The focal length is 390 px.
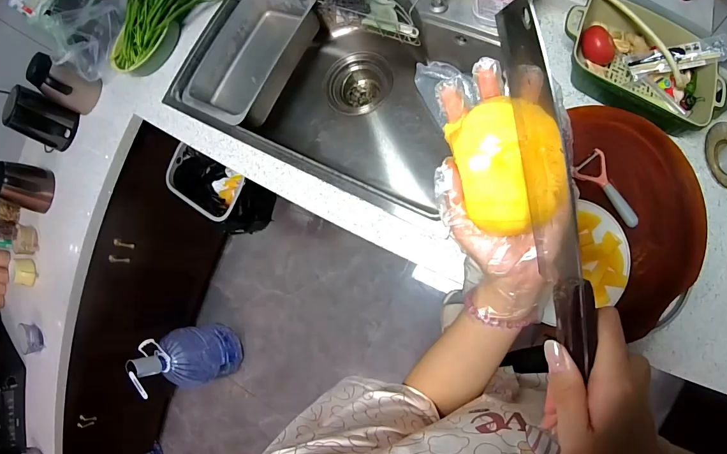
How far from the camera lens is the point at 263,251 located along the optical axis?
1612 millimetres

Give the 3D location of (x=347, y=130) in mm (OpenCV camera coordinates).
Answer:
(-42, -238, 951)

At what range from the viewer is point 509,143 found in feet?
0.772

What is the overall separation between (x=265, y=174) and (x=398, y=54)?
46.7cm

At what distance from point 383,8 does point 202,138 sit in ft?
1.646

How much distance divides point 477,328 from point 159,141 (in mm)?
1063

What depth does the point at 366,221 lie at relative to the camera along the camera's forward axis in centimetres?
68.7

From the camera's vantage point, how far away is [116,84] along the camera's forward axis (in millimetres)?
924

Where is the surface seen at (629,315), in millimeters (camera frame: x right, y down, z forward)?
(417, 152, 508)

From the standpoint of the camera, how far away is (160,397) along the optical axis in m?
1.467

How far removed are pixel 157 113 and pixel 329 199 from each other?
54.0 centimetres

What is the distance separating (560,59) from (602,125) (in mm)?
171

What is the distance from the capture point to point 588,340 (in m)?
0.178

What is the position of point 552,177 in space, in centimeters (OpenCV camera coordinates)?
(12.2, -3.1, 23.2)

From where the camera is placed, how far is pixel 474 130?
0.245m

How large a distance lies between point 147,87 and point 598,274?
1.099 meters

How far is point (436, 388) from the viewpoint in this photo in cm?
36.8

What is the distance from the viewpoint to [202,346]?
1.382 meters
